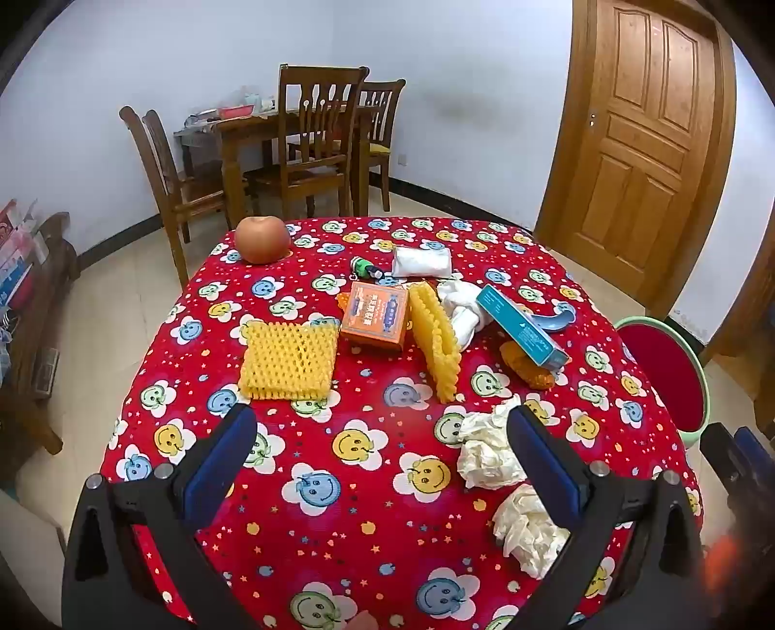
Query: Would cropping away the left half of this picture keep the apple in view?
Result: No
Query: When painting this scene from back to front, would the orange peel be painted before the apple?
Result: No
Query: If this photo were printed on thin paper and viewed through the back against a light, would the orange peel appear to the left or right of the apple?
Result: Left
Query: On a centred gripper, which side is a bumper pad against the orange peel least needed, left or right?
Result: Left
